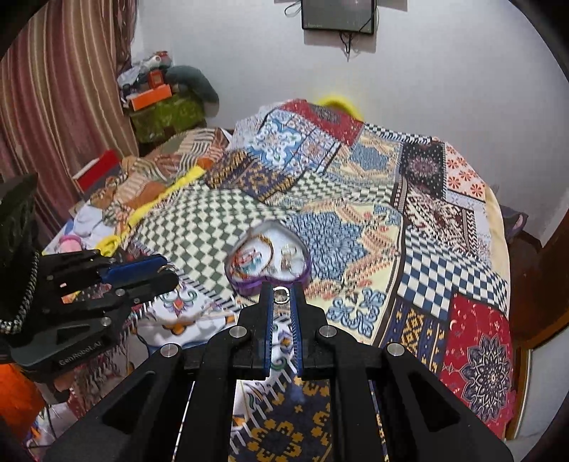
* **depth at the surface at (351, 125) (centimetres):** 62
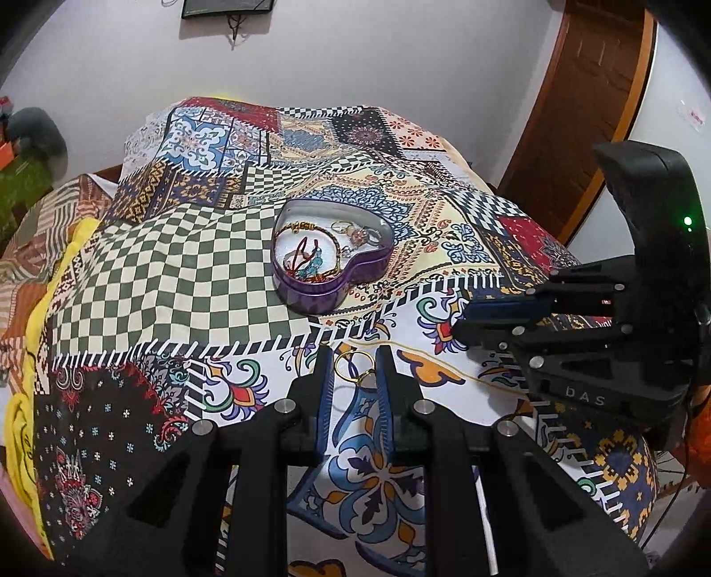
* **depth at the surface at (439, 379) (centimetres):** 14
